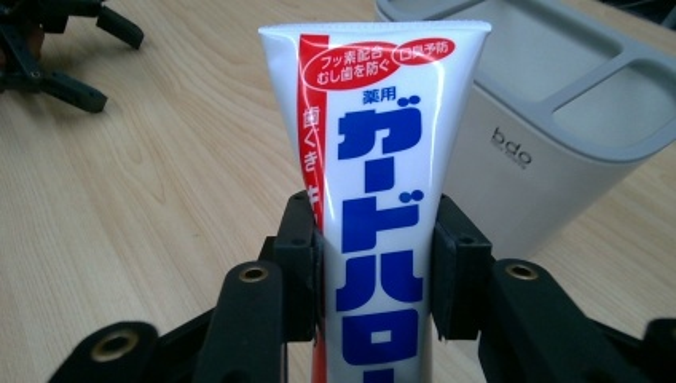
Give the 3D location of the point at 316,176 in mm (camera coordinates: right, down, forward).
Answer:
(-5, -3, 79)

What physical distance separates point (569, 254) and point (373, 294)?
0.198 metres

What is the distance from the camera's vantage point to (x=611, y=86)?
16.3 cm

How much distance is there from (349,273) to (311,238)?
14 mm

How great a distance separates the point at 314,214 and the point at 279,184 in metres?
0.181

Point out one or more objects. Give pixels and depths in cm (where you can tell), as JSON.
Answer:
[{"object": "holder", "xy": [558, 120]}, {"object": "toothpaste tube", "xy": [375, 150], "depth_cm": 7.7}]

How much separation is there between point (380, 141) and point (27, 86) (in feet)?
1.068

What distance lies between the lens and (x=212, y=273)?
0.732 ft

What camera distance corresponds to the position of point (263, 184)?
26.0 centimetres

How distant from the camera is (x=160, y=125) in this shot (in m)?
0.298

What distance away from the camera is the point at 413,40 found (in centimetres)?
7.3

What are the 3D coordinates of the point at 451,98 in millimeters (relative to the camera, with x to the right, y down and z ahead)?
(25, -20, 75)

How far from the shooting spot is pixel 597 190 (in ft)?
0.458

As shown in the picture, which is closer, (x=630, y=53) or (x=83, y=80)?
(x=630, y=53)

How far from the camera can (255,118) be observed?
29.8 cm

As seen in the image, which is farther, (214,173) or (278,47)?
(214,173)

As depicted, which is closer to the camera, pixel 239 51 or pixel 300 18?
pixel 239 51

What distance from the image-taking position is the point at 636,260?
217 millimetres
